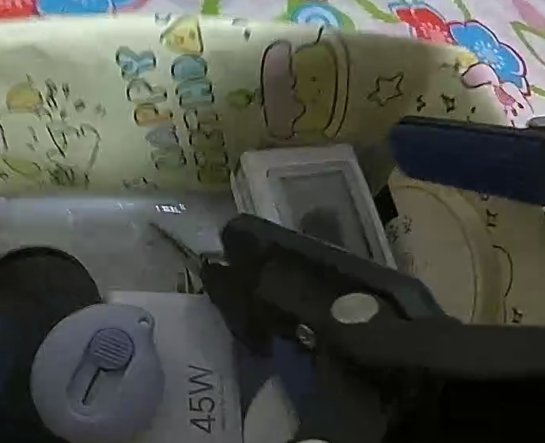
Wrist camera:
Report the depth difference of the spot at pixel 111,266 with respect to the spot at pixel 466,180.
5.5 cm.
Using depth, how far is the spot at pixel 104,25 from the spot at pixel 373,284?
10.1 cm.
Pick the nearer of the spot at pixel 104,25 and the spot at pixel 220,379.
The spot at pixel 104,25.
Camera distance of the spot at pixel 373,284?
7.3 cm.
